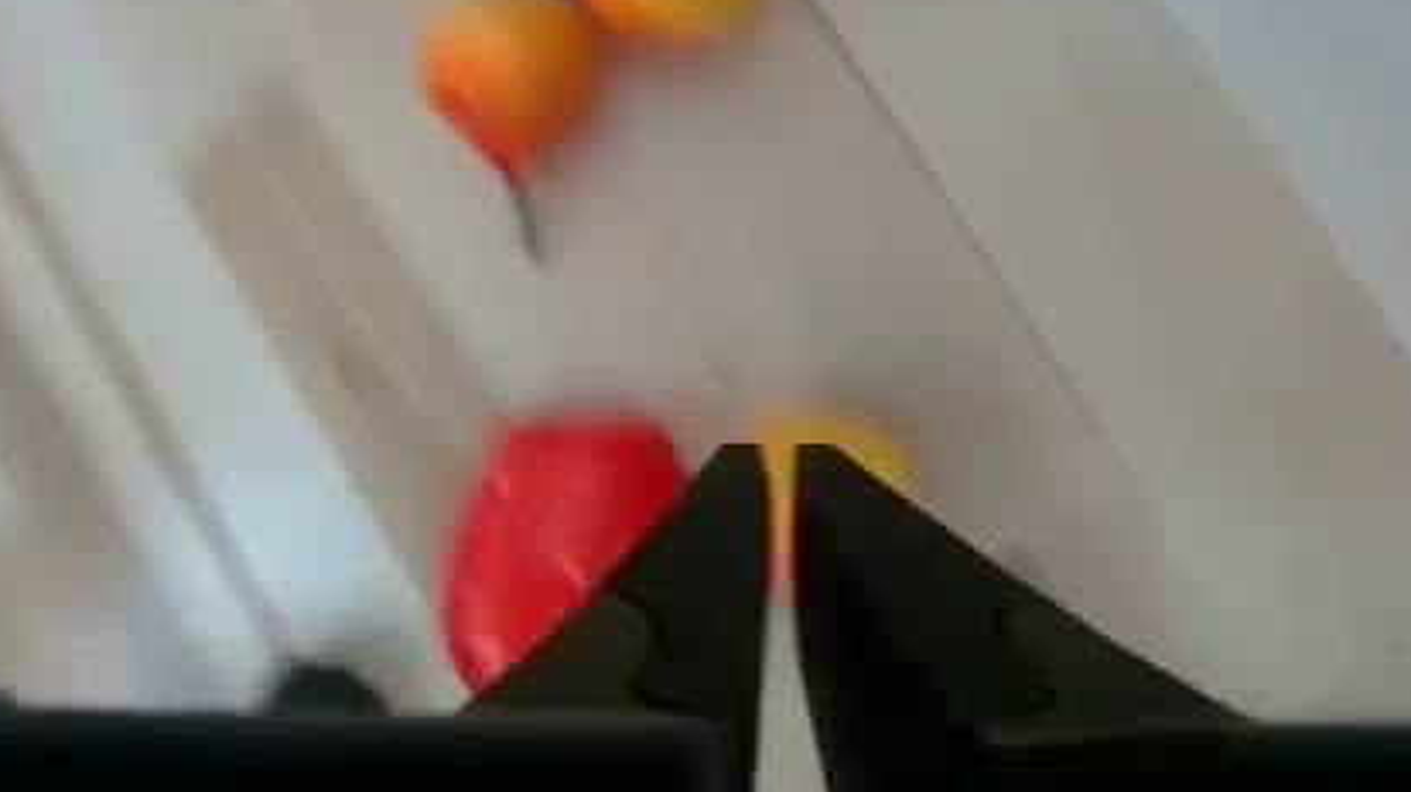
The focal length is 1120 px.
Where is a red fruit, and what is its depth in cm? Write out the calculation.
Position in the image: (548, 534)
Opposite edges: (446, 625), (634, 414)
Size in pixels = √((634 - 446)² + (625 - 414)²) = 283 px
Physical size ≈ 5.2 cm
Depth = focal length × physical size / size in pixels = 1120 × 5.2 / 283 = 20.6 cm
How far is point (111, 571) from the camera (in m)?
0.260
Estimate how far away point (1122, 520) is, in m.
0.183
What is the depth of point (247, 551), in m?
0.245
